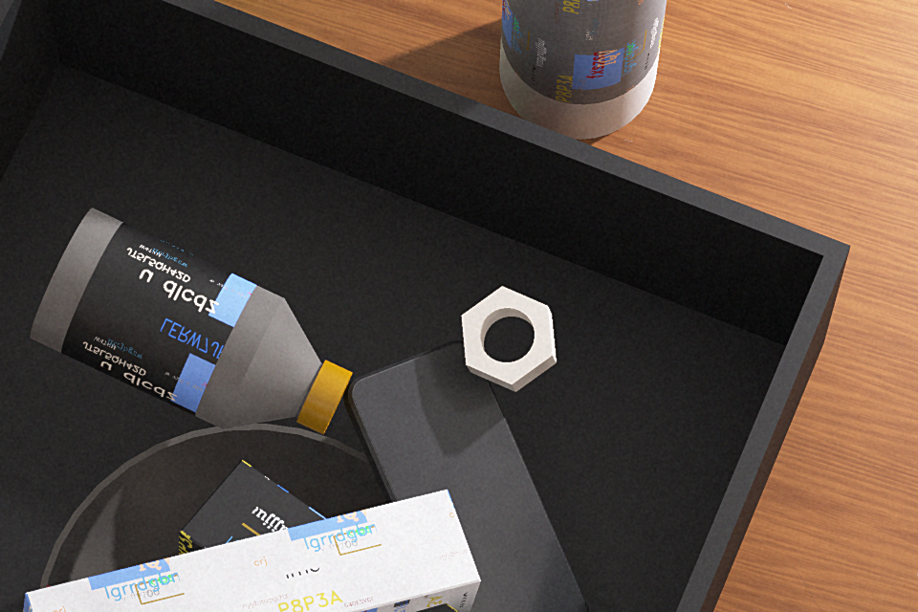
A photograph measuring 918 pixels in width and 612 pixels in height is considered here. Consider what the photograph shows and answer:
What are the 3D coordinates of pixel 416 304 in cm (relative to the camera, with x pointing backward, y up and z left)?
(-180.1, 0.1, 2.0)

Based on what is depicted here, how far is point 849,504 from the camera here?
5.808 ft

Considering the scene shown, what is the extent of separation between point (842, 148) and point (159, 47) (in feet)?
1.09

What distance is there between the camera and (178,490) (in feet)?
5.69

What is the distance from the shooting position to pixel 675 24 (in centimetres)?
186.1

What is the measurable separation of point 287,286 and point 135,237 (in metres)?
0.16

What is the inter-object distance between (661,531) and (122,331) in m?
0.28

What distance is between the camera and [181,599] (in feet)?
5.26

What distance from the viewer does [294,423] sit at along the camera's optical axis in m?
1.78

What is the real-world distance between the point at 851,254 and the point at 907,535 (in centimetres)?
14.1

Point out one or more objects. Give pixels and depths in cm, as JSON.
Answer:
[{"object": "nut", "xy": [495, 311], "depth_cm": 169.2}]

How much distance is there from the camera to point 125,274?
1.64m

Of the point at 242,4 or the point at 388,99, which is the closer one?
the point at 388,99

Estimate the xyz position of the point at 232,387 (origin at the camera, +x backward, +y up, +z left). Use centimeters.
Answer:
(-164.3, -3.5, 9.7)

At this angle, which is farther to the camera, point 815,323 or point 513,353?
point 513,353

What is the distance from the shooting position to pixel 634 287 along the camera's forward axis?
180.6 cm

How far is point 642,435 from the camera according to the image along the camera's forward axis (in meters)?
1.78

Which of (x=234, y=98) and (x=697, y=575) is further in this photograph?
(x=234, y=98)
